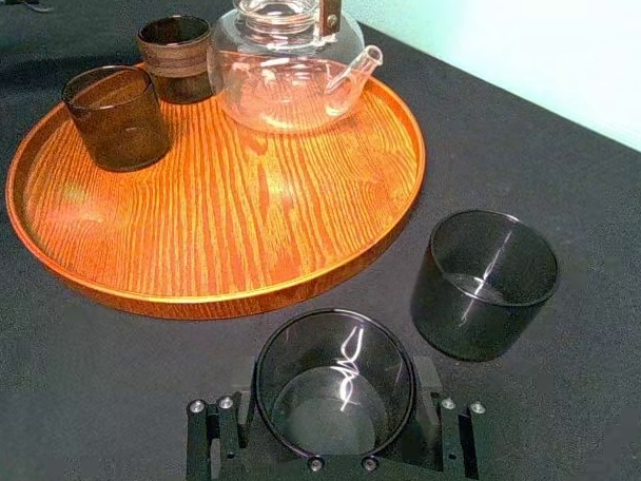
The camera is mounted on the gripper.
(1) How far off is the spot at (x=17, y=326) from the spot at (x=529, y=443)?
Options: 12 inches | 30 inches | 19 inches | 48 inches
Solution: 12 inches
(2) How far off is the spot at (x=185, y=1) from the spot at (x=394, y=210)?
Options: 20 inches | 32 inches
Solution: 20 inches
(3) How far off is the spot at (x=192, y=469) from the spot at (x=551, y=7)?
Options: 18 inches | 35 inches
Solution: 18 inches
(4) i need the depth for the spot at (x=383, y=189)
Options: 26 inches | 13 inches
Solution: 13 inches
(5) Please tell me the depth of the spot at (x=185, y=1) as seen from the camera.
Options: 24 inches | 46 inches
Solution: 24 inches
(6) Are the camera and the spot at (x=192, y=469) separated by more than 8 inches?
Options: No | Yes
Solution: No
